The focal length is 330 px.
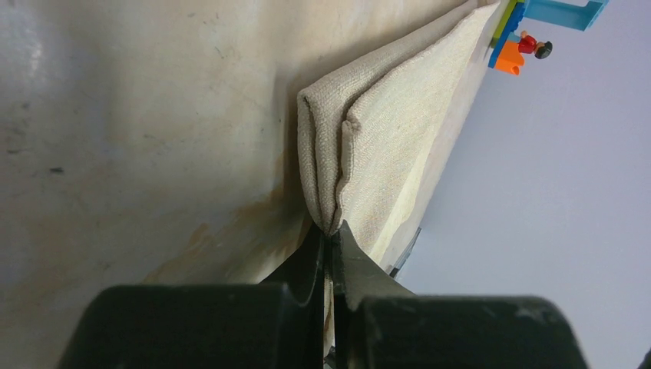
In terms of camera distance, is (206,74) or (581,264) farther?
(581,264)

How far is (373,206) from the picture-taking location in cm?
21.8

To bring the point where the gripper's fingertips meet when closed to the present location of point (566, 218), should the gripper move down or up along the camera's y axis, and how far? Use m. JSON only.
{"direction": "down", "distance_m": 0.053}

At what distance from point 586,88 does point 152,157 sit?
799 mm

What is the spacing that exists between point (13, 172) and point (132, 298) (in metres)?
0.03

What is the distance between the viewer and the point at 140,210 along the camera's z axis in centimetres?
7.0

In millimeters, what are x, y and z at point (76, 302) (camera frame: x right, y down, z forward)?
(-51, 24, 66)

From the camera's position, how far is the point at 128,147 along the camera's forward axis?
0.06 m

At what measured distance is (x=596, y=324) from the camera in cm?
71.0

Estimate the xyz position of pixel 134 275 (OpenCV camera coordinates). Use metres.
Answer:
(-0.046, 0.021, 0.077)

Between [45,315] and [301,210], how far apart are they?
0.09 m

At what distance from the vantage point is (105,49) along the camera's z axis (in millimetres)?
52

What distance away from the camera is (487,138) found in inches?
28.85

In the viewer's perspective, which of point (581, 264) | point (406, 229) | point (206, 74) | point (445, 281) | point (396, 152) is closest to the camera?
point (206, 74)

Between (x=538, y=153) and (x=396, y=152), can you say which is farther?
(x=538, y=153)

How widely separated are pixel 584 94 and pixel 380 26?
0.70m

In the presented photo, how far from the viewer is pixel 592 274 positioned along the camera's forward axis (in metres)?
0.69

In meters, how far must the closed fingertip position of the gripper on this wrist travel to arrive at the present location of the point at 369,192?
0.05

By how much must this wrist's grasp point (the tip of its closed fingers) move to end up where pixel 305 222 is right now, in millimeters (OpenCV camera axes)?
(-12, -2, 6)

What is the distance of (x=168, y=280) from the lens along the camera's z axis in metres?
0.09

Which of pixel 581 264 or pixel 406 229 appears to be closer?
pixel 406 229

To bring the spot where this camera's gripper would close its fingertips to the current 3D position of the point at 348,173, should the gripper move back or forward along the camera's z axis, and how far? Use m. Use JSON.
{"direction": "back", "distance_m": 0.023}

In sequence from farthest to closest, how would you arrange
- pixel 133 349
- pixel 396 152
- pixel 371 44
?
1. pixel 396 152
2. pixel 371 44
3. pixel 133 349

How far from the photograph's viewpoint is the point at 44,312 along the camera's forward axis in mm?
61

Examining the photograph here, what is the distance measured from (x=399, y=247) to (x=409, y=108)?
1.500 feet

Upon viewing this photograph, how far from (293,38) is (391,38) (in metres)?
0.08

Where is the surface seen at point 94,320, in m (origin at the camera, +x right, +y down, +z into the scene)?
(-0.023, 0.013, 0.032)
